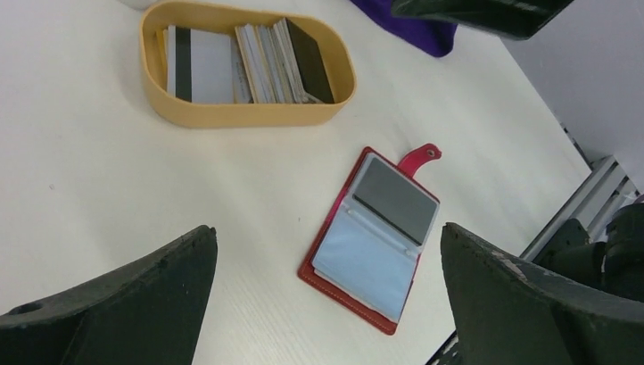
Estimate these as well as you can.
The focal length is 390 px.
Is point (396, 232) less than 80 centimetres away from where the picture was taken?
Yes
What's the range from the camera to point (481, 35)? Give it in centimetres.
58.1 centimetres
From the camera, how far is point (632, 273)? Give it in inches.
13.5 inches
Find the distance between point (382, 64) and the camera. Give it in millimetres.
463 millimetres
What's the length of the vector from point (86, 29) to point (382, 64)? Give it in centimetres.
30.2 centimetres
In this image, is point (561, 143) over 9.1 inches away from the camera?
Yes
